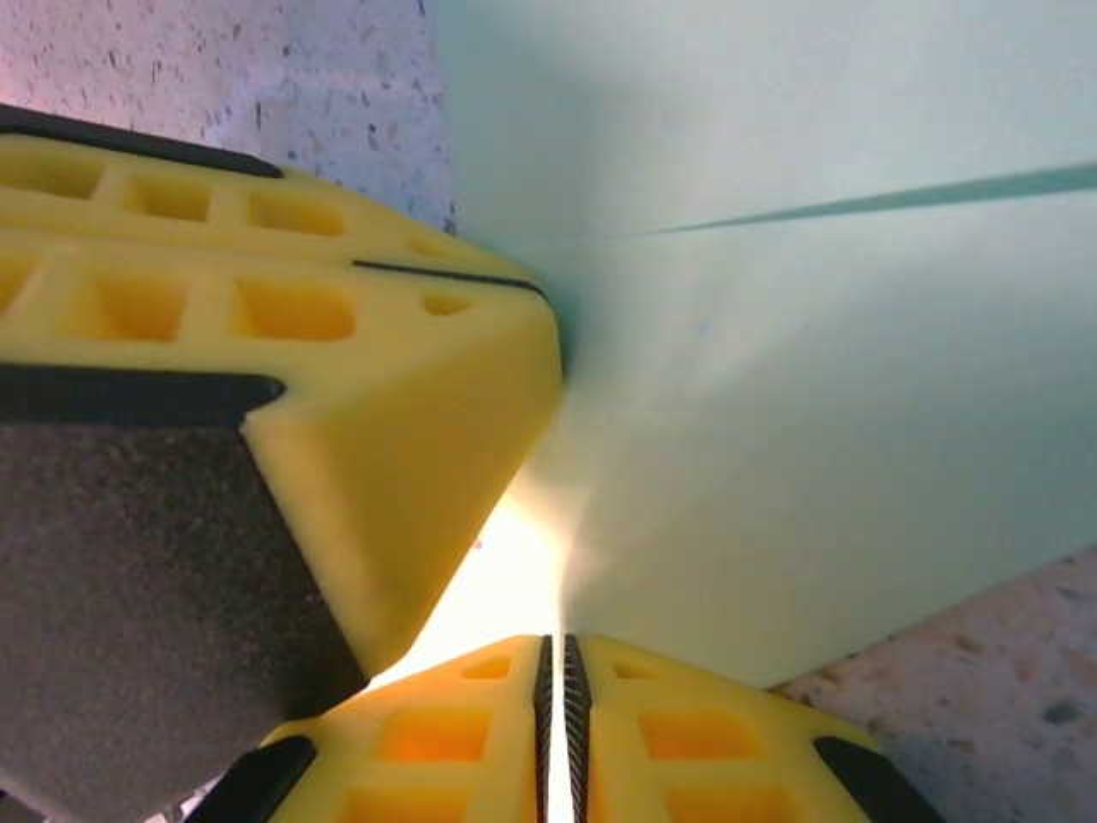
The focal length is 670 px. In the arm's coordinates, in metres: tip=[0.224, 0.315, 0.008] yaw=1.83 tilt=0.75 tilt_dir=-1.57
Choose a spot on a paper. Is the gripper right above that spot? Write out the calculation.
Paper: pixel (607, 115)
Spot straight below the gripper: (576, 656)
Gap right in the image ~ 0.006 m
Gap up in the image ~ 0.070 m
Image right, in the arm's axes = (cos(yaw), sin(yaw)) = (cos(1.83), sin(1.83)) = (-0.256, 0.967)
Image up, in the arm's axes = (-sin(yaw), cos(yaw)) = (-0.967, -0.256)
Move = gap right * image right + gap up * image up = 0.006 * (-0.256, 0.967) + 0.070 * (-0.967, -0.256) = (-0.069, -0.012) m
Target = tip + move = (0.224, 0.315) + (-0.069, -0.012) = (0.155, 0.303) m
Length of the move = sqrt((-0.069)**2 + (-0.012)**2) = 0.070 m
Lined up (within 0.02 m)? 0.070 >= 0.02, so no
